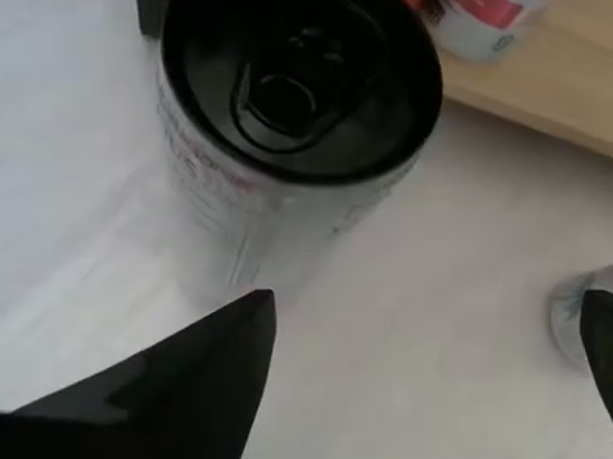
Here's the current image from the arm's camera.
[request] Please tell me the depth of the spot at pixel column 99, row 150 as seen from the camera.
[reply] 24.5 cm or so.
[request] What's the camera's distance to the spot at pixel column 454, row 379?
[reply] The camera is 24.6 cm from the spot at pixel column 454, row 379.
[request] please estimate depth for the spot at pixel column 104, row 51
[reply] It's roughly 26.0 cm from the lens.
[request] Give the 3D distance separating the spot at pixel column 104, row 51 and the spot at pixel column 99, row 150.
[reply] ~5.3 cm
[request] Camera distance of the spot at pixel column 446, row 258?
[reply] Its depth is about 26.5 cm.
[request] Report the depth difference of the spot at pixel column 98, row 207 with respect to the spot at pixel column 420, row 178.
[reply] -4.0 cm.
